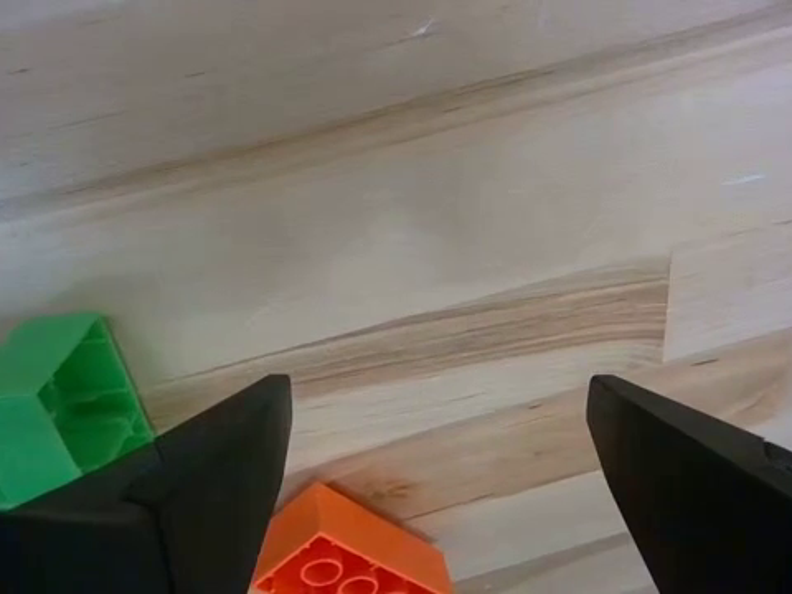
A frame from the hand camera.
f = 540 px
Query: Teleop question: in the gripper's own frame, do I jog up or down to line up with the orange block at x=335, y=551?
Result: It's down.
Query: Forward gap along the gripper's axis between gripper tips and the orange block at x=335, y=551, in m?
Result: About 0.031 m, forward only.
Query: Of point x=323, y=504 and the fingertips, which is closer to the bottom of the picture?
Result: Point x=323, y=504 is closer to the bottom edge than the fingertips.
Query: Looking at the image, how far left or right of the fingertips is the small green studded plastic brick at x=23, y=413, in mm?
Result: About 84 mm to the left.
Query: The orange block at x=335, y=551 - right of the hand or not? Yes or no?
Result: No
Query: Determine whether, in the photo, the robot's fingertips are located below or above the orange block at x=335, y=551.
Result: The robot's fingertips appear above the orange block at x=335, y=551 in the photo.
